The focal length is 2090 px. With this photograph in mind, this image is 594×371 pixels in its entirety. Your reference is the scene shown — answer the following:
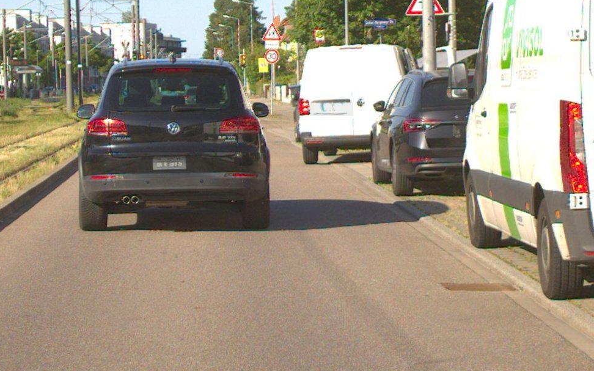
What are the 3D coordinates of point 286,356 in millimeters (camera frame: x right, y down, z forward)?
(-56, 918, 11384)

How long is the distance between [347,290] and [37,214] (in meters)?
8.81

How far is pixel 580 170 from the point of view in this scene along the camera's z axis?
13.1 meters

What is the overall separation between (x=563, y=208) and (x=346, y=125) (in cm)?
2082

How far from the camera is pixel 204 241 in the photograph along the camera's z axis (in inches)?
747

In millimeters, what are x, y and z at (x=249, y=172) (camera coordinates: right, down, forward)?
(-438, -118, 19102)

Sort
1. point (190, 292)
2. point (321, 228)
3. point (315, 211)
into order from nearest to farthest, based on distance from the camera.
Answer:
point (190, 292) → point (321, 228) → point (315, 211)

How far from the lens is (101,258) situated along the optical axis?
17.2 m

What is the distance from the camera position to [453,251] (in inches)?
705

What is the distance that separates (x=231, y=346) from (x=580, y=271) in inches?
107

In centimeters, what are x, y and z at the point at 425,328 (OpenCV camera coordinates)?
(77, 86, 1274)

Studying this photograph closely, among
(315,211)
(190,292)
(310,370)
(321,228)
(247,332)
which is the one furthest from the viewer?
(315,211)

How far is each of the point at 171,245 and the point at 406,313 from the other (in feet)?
17.5

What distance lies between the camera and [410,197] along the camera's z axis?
24.6 meters

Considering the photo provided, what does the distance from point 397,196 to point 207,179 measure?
651 centimetres

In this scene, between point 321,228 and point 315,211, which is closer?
point 321,228

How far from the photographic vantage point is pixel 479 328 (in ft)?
41.7

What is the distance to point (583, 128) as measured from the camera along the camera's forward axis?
42.8ft

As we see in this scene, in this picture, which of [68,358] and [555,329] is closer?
[68,358]

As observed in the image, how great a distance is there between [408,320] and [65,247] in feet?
19.9

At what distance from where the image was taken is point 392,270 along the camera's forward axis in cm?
1627

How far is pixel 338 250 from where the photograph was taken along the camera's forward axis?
17.9 m
